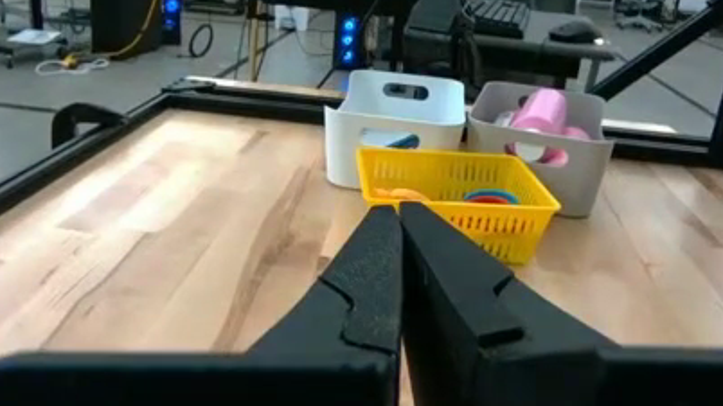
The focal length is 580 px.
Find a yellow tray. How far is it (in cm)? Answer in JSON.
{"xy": [445, 175], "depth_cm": 54.7}
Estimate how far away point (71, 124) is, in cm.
66.0
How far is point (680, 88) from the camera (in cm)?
411.5
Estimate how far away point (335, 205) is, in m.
0.548
